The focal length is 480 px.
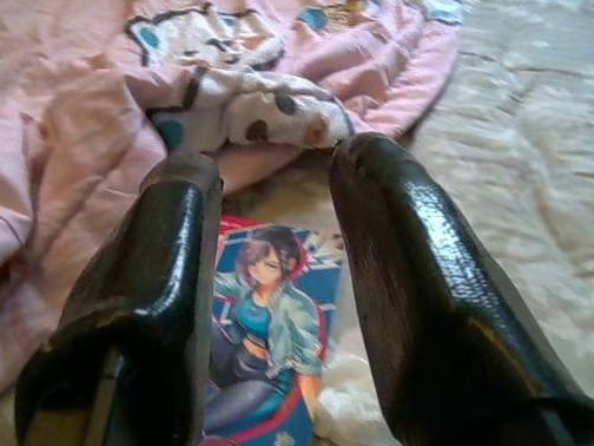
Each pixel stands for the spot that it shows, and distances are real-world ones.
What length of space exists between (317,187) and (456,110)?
0.711 feet

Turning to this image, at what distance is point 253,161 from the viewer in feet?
1.32

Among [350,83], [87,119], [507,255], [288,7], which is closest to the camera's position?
[87,119]

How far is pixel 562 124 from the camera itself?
0.54 meters

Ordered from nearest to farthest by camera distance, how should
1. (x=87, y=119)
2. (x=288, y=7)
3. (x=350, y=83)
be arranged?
(x=87, y=119) < (x=350, y=83) < (x=288, y=7)

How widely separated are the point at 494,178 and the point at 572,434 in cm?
43.9

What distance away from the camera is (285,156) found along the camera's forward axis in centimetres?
41.5

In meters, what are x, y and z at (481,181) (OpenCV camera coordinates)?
(0.178, -0.040, 0.466)

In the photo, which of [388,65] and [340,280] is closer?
[340,280]

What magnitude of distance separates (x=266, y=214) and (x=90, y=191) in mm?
147

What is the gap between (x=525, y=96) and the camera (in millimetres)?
577

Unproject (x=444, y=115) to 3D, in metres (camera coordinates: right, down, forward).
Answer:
(0.164, -0.120, 0.533)

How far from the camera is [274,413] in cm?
28.7

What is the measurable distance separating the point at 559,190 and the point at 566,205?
21mm

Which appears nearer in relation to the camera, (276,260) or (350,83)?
(276,260)

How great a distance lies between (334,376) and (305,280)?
0.244 ft

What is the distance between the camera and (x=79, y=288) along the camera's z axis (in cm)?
7.1

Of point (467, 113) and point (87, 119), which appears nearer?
point (87, 119)

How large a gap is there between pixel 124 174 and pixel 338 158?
26.1 centimetres

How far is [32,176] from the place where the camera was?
31.7 cm

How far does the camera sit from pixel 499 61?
0.63 metres

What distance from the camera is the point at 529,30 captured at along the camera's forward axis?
0.70m

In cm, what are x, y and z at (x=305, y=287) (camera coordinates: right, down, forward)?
(0.6, 4.7, 34.7)
